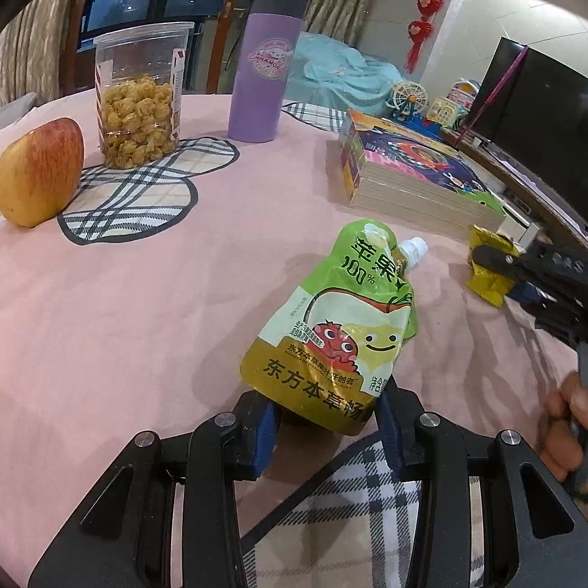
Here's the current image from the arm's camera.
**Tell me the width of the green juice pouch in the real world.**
0.05 metres

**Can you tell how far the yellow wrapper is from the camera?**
0.19 metres

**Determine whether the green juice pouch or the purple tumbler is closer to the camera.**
the green juice pouch

